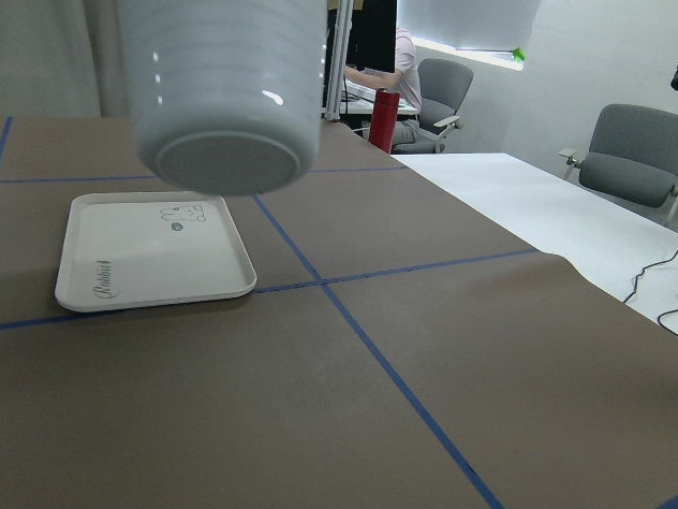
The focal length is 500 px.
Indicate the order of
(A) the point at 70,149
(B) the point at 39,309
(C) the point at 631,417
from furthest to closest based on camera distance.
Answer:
(A) the point at 70,149, (B) the point at 39,309, (C) the point at 631,417

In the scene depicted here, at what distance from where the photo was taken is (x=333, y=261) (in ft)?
2.300

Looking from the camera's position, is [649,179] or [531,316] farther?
[649,179]

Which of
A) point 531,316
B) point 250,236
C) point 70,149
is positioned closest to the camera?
point 531,316

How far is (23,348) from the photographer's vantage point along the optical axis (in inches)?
18.77

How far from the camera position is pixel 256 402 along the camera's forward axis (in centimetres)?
45.3

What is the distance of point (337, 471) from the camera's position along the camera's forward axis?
15.71 inches

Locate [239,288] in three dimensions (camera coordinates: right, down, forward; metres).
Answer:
(-0.122, 0.042, 0.611)

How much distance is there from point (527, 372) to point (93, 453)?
425 mm

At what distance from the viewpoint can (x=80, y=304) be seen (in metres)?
0.533

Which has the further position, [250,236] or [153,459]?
[250,236]

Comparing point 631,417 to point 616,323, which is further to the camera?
point 616,323

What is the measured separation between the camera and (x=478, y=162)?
162.3 cm

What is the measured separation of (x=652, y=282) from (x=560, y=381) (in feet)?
2.059

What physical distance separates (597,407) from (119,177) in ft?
2.616

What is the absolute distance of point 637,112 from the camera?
7.674 ft

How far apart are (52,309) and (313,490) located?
0.347 meters

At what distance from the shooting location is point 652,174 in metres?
2.319

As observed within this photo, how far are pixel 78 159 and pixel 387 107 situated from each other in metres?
0.723

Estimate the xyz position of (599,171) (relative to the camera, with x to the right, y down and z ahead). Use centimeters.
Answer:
(129.2, -41.3, 245.4)

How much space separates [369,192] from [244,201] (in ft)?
0.817

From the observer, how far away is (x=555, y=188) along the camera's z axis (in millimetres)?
1481

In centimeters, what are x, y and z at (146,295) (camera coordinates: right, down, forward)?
(-22.3, 4.8, 57.5)
